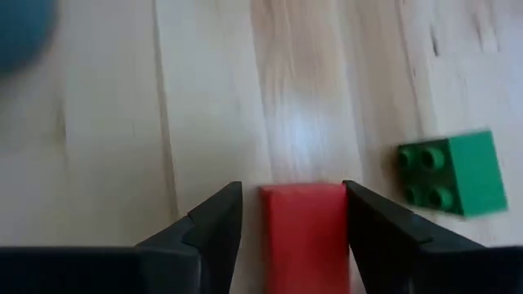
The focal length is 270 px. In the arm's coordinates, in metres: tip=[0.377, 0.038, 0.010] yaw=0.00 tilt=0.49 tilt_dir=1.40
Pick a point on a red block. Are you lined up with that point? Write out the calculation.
Red block: pixel (305, 233)
Spot straight below the gripper: (290, 193)
Offset right in the image ≈ 0.002 m
Offset up in the image ≈ -0.012 m
Image right, in the arm's axes = (cos(yaw), sin(yaw)) = (cos(0.00), sin(0.00)) = (1.000, 0.000)
Image up, in the arm's axes = (-sin(yaw), cos(yaw)) = (0.000, 1.000)
Move = offset right × image right + offset up × image up = 0.002 × (1.000, 0.000) + (-0.012) × (0.000, 1.000) = (0.002, -0.012) m
Goal = tip + move = (0.377, 0.038) + (0.002, -0.012) = (0.379, 0.026) m
Distance to move = √(0.002² + (-0.012)²) = 0.012 m
Lined up (within 0.02 m)? 0.012 < 0.02, so yes
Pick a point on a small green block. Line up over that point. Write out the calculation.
Small green block: pixel (455, 173)
Spot straight below the gripper: (290, 193)
Offset right in the image ≈ 0.059 m
Offset up in the image ≈ 0.008 m
Image right, in the arm's axes = (cos(yaw), sin(yaw)) = (cos(0.00), sin(0.00)) = (1.000, 0.000)
Image up, in the arm's axes = (-sin(yaw), cos(yaw)) = (0.000, 1.000)
Move = offset right × image right + offset up × image up = 0.059 × (1.000, 0.000) + 0.008 × (0.000, 1.000) = (0.059, 0.008) m
Goal = tip + move = (0.377, 0.038) + (0.059, 0.008) = (0.436, 0.046) m
Distance to move = √(0.059² + 0.008²) = 0.060 m
Lined up to begin with (within 0.02 m)? 0.060 ≥ 0.02, so no
